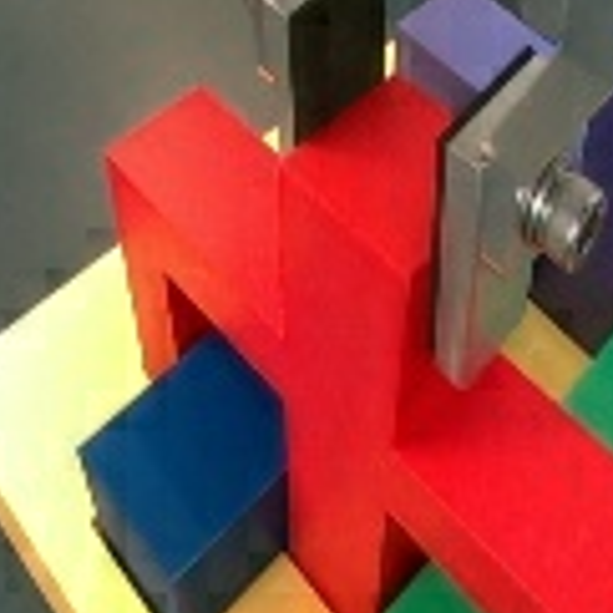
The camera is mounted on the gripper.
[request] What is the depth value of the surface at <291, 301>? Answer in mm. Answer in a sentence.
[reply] The surface at <291, 301> lies at roughly 156 millimeters from the camera.
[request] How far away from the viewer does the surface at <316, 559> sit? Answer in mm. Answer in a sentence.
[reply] Measured from the camera, the surface at <316, 559> is 192 millimeters away.
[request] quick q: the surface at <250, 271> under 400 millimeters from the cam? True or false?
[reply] true
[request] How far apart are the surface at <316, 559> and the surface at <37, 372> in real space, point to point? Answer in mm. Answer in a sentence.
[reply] The distance of the surface at <316, 559> from the surface at <37, 372> is about 96 millimeters.
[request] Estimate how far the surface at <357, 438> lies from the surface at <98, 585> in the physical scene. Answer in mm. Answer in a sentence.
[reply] The distance from the surface at <98, 585> to the surface at <357, 438> is 83 millimeters.
